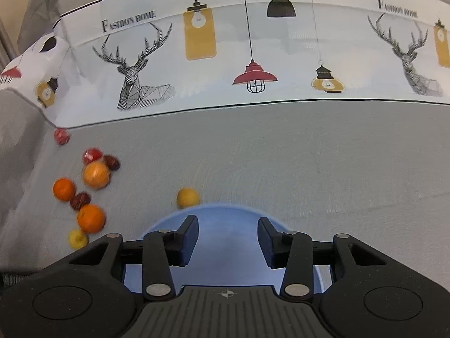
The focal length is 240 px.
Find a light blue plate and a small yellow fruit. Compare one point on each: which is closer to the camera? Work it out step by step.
Light blue plate: pixel (227, 257), depth ≈ 23.0 cm
Small yellow fruit: pixel (187, 197), depth ≈ 26.8 cm
Compare the depths: 23.0 < 26.8
Answer: light blue plate
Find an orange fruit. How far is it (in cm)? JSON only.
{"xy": [91, 219], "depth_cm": 25.3}
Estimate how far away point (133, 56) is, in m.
0.45
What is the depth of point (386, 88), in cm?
37.9
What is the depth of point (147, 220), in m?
0.27
